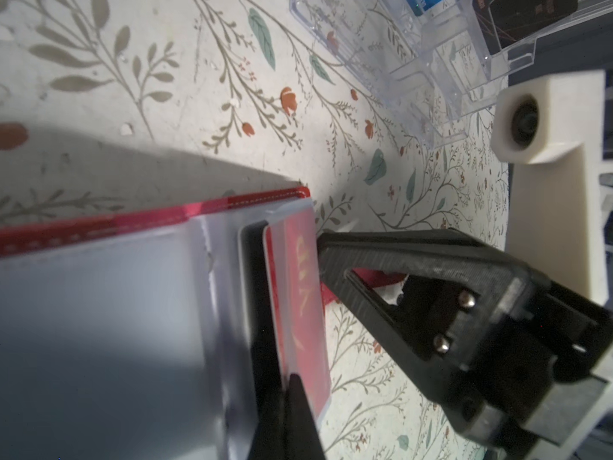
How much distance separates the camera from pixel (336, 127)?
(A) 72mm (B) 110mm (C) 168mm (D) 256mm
C
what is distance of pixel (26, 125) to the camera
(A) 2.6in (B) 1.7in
A
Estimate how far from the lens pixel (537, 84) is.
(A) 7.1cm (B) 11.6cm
B
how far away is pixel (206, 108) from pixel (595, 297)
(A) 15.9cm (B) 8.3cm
A
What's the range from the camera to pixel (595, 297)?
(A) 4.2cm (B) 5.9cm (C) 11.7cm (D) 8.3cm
C
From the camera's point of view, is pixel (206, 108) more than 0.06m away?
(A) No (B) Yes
B
